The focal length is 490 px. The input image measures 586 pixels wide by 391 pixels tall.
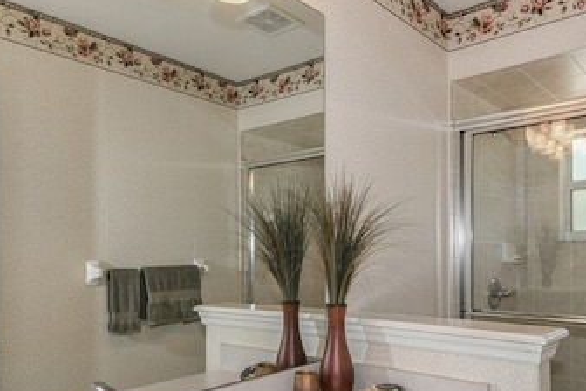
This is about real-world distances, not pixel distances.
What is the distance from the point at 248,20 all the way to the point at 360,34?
1.62 feet

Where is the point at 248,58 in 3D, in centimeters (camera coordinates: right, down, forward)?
(-12, -38, 148)

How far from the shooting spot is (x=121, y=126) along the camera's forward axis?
119 centimetres

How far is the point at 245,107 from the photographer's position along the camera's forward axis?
1447 mm

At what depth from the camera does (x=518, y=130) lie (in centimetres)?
217

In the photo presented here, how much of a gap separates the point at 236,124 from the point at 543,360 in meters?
1.02

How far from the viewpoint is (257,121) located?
147 centimetres

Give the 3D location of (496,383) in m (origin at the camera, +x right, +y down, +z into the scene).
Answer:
(0.53, 0.49, 1.20)

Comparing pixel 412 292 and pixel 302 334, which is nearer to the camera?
pixel 302 334

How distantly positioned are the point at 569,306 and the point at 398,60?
4.15ft

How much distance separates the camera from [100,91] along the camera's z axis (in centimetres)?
117

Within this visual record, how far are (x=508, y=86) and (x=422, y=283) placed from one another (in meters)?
1.01

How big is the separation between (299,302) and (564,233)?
4.32 feet

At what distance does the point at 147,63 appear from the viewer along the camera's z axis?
1268 mm

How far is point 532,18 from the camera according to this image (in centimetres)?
207

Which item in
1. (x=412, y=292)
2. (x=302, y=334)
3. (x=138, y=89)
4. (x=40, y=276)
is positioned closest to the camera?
(x=40, y=276)

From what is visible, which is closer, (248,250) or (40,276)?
(40,276)

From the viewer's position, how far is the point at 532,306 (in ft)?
6.79

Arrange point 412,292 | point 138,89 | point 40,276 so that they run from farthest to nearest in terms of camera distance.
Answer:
point 412,292 → point 138,89 → point 40,276

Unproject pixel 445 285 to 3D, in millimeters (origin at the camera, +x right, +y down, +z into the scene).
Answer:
(712, 419, 2189)

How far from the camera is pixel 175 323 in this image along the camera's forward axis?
123 cm

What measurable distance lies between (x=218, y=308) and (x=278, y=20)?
2.85ft

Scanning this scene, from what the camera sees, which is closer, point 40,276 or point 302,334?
point 40,276
